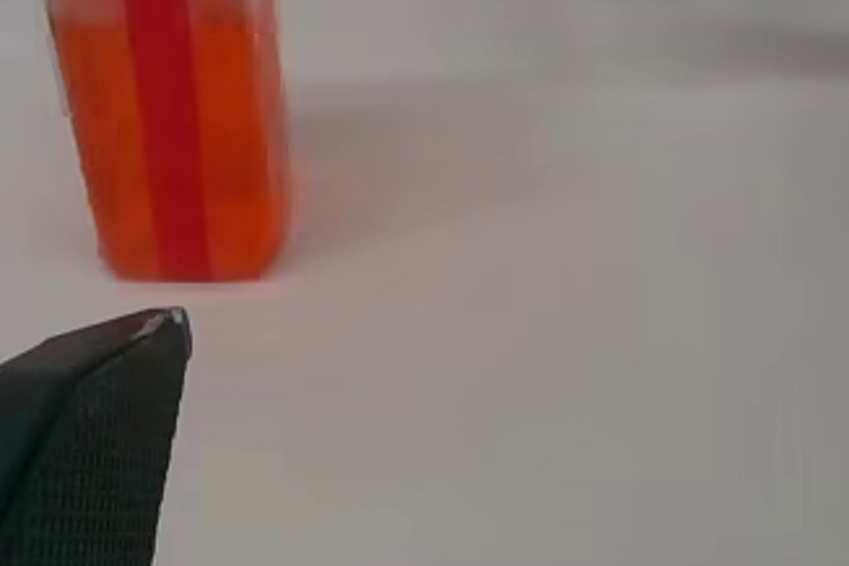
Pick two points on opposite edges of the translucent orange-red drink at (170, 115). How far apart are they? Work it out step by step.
Real span ~ 4.4 cm
Endpoints: (73, 124), (280, 106)
Span in pixels = sqrt((280 - 73)**2 + (124 - 106)**2) = 208 px
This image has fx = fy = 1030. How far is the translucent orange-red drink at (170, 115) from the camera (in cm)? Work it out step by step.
Depth = focal length * real span / span in pixels = 1030 * 4.4 / 208 = 21.8 cm
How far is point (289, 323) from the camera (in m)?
0.221
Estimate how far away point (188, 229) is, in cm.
22.6
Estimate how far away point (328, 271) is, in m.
0.234
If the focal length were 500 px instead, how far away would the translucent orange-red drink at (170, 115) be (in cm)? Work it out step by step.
Depth = focal length * real span / span in pixels = 500 * 4.4 / 208 = 10.6 cm
